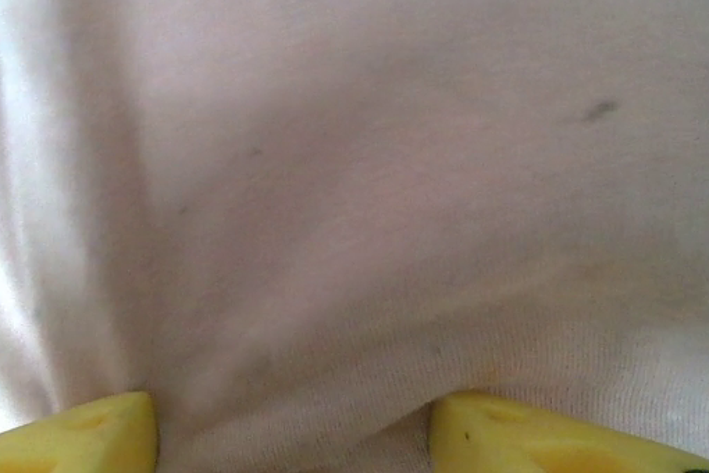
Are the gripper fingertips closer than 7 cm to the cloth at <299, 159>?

yep

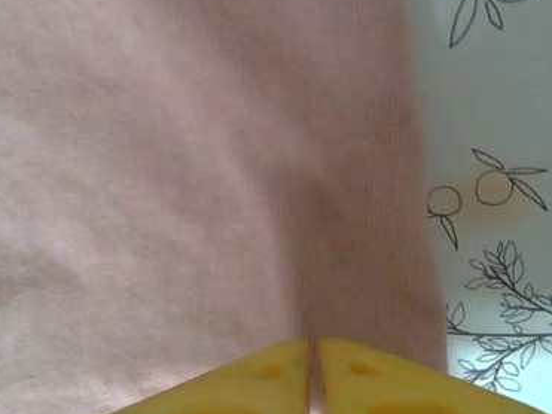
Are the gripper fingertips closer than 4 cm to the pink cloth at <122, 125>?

nope

